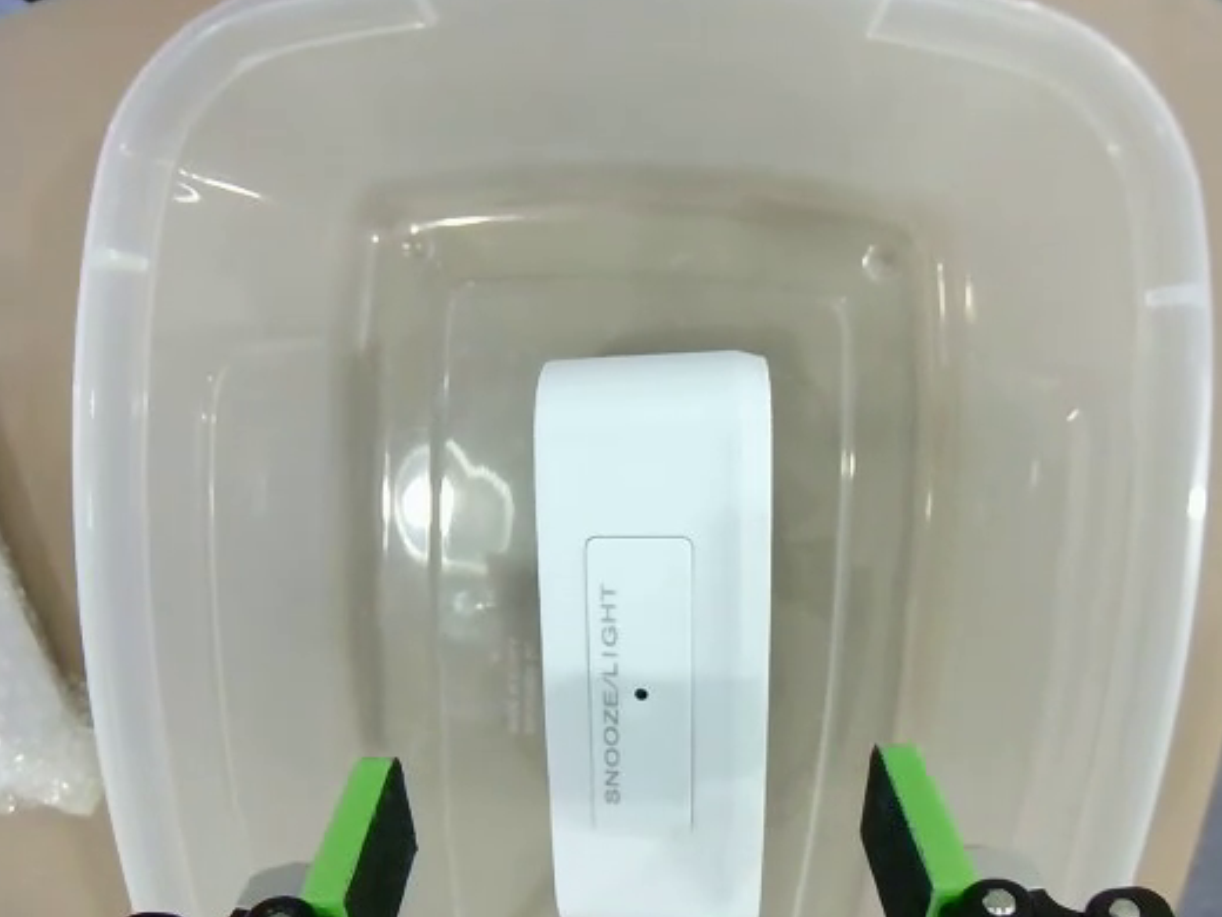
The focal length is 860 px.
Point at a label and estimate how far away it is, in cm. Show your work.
Position in the image: (638, 577)
Endpoints: (591, 685), (692, 685)
Apparent size = 692 - 591 = 101 px
Real size ≈ 2.1 cm
Depth = focal length × real size / apparent size = 860 × 2.1 / 101 = 17.9 cm
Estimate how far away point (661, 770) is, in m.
0.176
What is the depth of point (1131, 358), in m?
0.143
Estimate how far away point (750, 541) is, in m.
0.167
